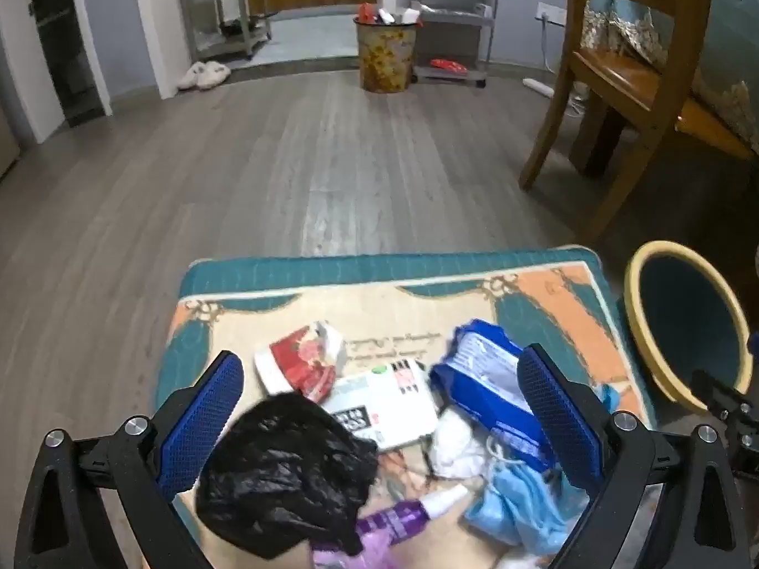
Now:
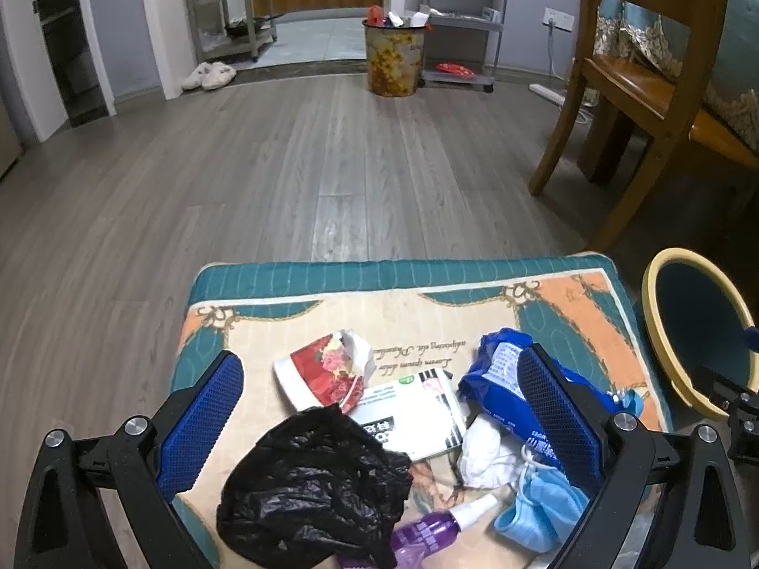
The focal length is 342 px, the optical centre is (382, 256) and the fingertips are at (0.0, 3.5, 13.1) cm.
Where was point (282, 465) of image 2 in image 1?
[254, 448]
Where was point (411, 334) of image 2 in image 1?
[387, 325]
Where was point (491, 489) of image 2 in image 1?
[463, 479]
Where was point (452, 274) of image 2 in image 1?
[429, 268]
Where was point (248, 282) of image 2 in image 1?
[233, 277]
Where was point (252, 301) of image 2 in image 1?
[236, 295]
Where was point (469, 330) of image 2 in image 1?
[444, 322]
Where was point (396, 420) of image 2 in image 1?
[369, 409]
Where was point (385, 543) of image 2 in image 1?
[351, 526]
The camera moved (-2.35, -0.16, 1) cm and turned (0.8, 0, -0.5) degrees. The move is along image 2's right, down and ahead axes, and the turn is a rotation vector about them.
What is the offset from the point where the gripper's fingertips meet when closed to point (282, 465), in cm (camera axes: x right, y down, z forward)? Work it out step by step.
Match in image 1: (254, 448)
Lens distortion: too large to triangulate
Depth by eye ≈ 17.5 cm
Right of the camera ≈ -6.1 cm
Down from the camera ≈ 12.9 cm
Offset = (right, down, depth) − fingertips = (-6.1, 12.9, 17.5) − (0.0, 3.5, 13.1) = (-6.1, 9.4, 4.4) cm
Between the fingers? no
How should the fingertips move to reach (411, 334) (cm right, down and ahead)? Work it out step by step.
Match in image 1: (387, 325)
Lens distortion: small
Without the rotation = (387, 325) rotated by (-0.8, 0, 0.5) degrees = (386, 330)
Parallax in x = 386 − 411 = -25 px
Pixels from centre = 386 − 382 = 4 px
Depth = (focal length × move right − pixels from centre × move ahead) / parallax = (342 × (-2.35) − 4 × 1) / (-25) = (-803.7 − 4) / (-25) = -807.7 / (-25) = 32.3 cm
Right of the camera = (x − centre x) × depth / focal length = (411 − 382) × 32.3 / 342 = 2.7 cm
Down from the camera = (y − centre y) × depth / focal length = (334 − 256) × 32.3 / 342 = 7.4 cm
Offset = (right, down, depth) − fingertips = (2.7, 7.4, 32.3) − (0.0, 3.5, 13.1) = (2.7, 3.9, 19.2) cm
Between the fingers? no
